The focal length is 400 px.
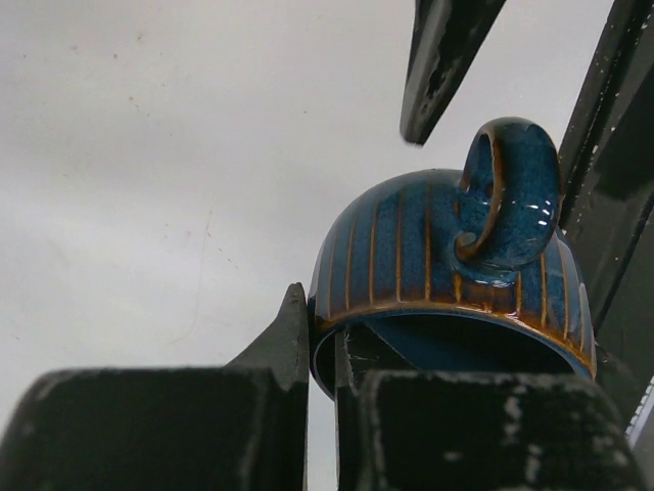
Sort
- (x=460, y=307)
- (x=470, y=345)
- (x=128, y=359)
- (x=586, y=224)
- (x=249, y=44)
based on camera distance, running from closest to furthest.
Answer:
(x=460, y=307)
(x=470, y=345)
(x=586, y=224)
(x=249, y=44)
(x=128, y=359)

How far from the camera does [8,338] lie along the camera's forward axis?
49.4 centimetres

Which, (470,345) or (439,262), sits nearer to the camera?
(439,262)

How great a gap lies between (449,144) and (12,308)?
0.541m

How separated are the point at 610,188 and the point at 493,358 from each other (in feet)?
0.997

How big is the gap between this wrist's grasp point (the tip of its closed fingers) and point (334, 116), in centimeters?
27.6

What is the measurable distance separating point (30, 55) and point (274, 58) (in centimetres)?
28.0

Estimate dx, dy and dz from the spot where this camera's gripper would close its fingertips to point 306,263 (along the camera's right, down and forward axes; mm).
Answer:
(-23, -3, 259)

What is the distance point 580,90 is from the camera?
1.127 ft

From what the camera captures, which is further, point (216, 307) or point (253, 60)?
point (216, 307)

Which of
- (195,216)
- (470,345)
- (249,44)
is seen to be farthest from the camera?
(195,216)

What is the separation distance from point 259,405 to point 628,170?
412 mm

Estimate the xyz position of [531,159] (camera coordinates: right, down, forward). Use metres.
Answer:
(0.041, -0.018, 0.080)

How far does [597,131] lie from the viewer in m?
0.344

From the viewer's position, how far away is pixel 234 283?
42.6cm

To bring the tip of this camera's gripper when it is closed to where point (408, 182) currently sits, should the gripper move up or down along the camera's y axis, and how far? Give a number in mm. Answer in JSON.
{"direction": "up", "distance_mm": 36}

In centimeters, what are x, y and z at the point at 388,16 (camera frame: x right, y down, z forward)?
(5.3, -21.2, 36.3)

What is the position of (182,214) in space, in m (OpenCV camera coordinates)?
(-0.159, -0.037, 0.427)

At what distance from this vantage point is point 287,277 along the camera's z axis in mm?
414

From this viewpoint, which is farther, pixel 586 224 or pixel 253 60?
pixel 253 60

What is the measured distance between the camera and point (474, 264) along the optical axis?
0.302 feet

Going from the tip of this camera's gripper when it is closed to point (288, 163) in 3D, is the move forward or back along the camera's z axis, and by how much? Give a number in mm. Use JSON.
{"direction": "forward", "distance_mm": 249}

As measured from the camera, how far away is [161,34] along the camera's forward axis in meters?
0.405

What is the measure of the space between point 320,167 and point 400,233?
0.985ft

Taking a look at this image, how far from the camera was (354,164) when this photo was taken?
38.6cm

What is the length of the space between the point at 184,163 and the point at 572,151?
0.375 m

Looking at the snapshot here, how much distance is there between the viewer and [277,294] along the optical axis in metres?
0.419
